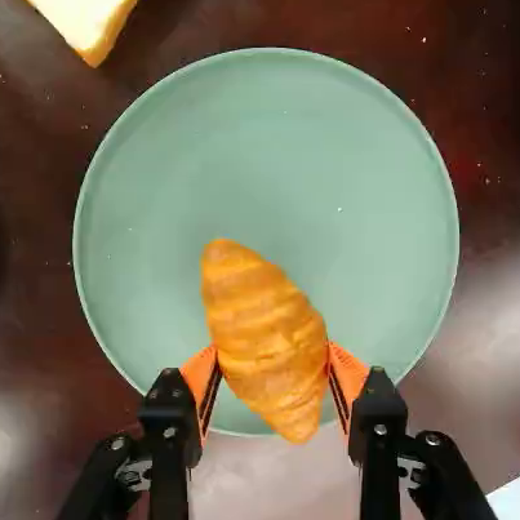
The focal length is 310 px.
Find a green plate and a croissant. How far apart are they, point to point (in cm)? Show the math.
Green plate: pixel (364, 180), depth ≈ 20.3 cm
Croissant: pixel (263, 334), depth ≈ 15.9 cm
Offset across the image ≈ 11.8 cm
Depth offset = 20.3 - 15.9 = 4.4 cm
Total distance = √(offset across the image² + depth offset²) = √(11.8² + 4.4²) = 12.6 cm
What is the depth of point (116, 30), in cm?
16.8
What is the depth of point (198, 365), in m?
0.166
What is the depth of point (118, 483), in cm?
11.1
